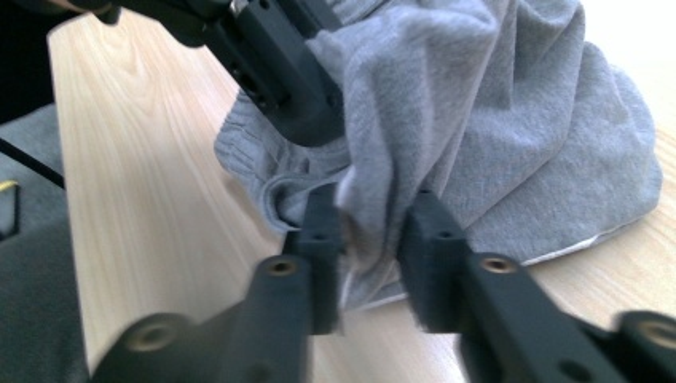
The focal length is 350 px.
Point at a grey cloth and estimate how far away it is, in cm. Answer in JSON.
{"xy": [496, 117], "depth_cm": 14.4}
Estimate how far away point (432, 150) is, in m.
0.091
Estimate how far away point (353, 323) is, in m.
0.160
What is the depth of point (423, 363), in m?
0.146
